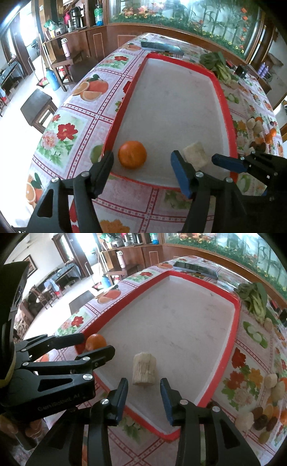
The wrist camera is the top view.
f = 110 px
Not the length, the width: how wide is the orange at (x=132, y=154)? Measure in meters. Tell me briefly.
The orange at (x=132, y=154) is roughly 0.035 m across.

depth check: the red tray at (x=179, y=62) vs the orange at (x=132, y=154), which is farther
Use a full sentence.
Comparing how far the red tray at (x=179, y=62) and the orange at (x=132, y=154) are from the camera, the farther is the red tray.

